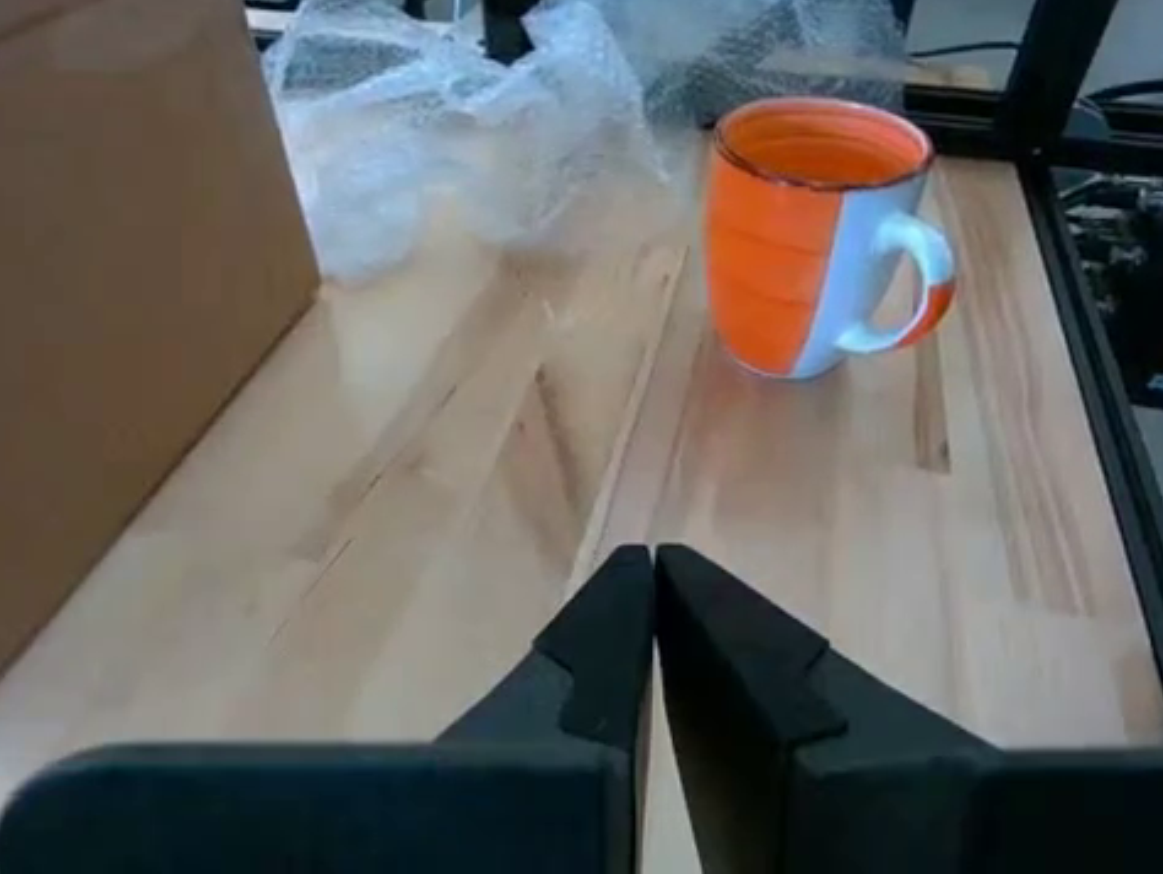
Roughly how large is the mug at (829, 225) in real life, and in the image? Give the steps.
Physical span: about 12.1 cm
Opposite edges: (829, 99), (829, 367)
Span in pixels = 367 - 99 = 268 px
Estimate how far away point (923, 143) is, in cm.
32.3
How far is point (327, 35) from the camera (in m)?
0.54
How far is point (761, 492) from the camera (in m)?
0.35
